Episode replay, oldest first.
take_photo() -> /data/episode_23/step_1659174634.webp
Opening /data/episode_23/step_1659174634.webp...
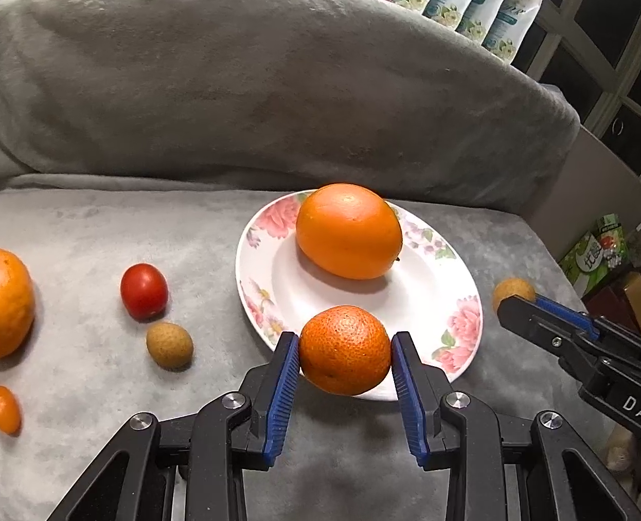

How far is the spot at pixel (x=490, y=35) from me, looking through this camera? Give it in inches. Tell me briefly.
Around 14.8 inches.

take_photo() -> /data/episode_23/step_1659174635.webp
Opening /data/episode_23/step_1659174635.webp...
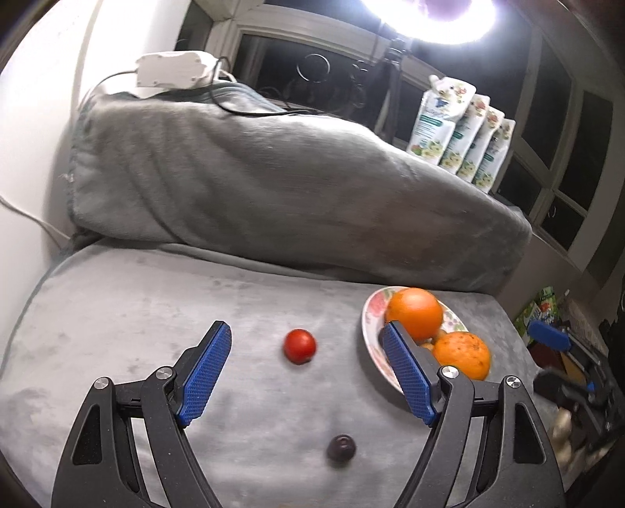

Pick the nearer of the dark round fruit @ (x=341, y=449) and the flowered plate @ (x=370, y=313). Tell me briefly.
Going with the dark round fruit.

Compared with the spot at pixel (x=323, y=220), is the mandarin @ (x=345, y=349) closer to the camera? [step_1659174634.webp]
Yes.

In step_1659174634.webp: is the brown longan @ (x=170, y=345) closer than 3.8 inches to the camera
No.

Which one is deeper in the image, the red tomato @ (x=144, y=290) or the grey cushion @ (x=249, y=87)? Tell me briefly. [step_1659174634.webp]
The grey cushion, by depth.

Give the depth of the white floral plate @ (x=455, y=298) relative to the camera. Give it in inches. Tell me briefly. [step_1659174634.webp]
I'd estimate 9.0 inches.

